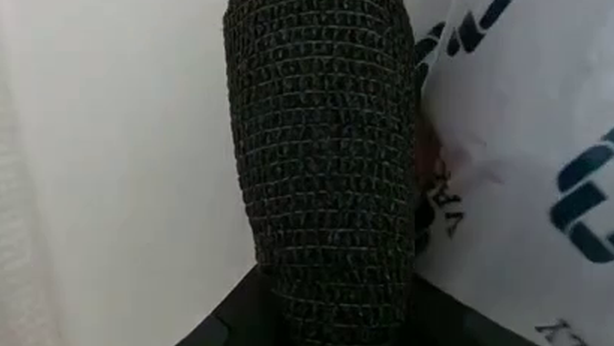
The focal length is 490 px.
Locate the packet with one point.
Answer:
[602,164]

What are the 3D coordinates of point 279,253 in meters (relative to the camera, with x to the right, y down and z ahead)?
(-0.005, 0.013, 0.079)

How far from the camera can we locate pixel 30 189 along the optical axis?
5.98 inches

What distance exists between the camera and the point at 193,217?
14.3 centimetres

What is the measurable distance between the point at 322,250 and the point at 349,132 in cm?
1.9

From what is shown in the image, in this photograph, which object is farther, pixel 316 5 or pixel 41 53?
pixel 41 53

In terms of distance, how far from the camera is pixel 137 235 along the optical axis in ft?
0.484

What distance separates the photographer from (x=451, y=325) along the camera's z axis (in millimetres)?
71

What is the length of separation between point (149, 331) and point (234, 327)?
95 mm

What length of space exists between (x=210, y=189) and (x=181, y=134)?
18mm

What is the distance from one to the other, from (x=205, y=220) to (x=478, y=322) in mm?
90

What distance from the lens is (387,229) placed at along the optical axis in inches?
3.11

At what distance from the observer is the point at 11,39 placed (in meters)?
0.147

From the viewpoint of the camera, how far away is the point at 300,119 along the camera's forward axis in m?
0.079

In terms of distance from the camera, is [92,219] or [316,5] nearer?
[316,5]

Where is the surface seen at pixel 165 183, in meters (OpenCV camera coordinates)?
(-0.043, 0.003, 0.144)

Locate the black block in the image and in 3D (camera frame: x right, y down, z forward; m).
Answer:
[319,164], at (0.002, -0.001, 0.078)

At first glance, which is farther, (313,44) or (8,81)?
(8,81)

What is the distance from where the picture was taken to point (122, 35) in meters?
0.141
